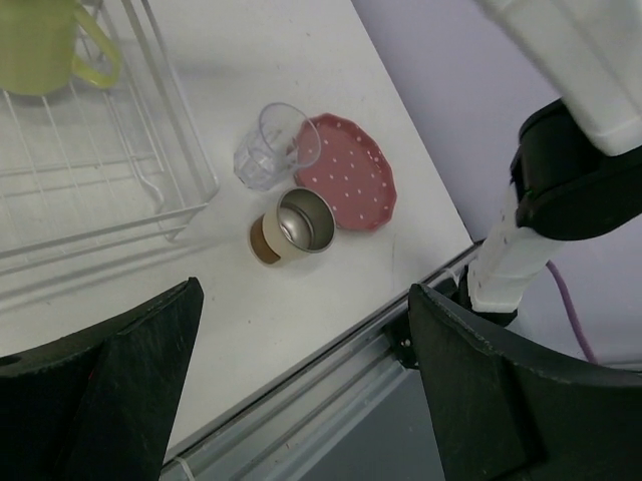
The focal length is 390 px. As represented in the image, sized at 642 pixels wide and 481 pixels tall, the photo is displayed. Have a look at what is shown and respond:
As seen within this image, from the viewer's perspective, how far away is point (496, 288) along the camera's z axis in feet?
1.40

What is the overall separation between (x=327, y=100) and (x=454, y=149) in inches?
12.00

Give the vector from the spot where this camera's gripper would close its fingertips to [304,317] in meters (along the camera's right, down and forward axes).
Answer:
(-0.013, 0.075, 0.342)

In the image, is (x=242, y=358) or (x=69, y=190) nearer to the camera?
(x=69, y=190)

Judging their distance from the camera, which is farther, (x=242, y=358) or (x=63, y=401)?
(x=242, y=358)

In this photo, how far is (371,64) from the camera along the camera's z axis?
76.9 cm

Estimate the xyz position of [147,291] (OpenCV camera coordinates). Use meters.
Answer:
(-0.171, 0.048, 0.390)

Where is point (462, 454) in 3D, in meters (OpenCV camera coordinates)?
(0.034, 0.050, 0.092)

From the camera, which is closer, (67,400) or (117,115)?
(67,400)

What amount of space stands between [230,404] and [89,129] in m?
0.32

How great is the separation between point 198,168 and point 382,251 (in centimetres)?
30.3

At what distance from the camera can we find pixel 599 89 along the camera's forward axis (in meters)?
0.21

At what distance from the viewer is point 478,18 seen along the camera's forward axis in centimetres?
69.5

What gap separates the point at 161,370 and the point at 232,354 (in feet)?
1.06

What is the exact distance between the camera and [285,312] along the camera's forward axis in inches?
18.75

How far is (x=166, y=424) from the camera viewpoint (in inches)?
4.56

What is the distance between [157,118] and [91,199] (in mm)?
131

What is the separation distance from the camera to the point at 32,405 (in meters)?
0.06

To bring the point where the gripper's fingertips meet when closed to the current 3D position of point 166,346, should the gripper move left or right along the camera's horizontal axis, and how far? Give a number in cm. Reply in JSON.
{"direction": "left", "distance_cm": 4.0}

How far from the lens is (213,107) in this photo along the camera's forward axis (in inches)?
20.09

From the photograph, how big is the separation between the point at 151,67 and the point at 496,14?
408 millimetres

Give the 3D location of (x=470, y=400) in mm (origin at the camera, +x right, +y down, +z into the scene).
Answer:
(34, 35, 87)

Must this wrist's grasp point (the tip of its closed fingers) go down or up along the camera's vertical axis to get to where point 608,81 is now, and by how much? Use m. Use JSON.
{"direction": "up", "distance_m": 0.104}

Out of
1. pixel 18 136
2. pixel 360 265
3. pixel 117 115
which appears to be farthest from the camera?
pixel 360 265

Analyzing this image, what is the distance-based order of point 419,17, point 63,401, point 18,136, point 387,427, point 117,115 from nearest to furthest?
point 63,401
point 18,136
point 117,115
point 387,427
point 419,17

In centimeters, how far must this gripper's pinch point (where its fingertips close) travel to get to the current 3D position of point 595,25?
18.8

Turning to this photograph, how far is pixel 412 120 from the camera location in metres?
0.84
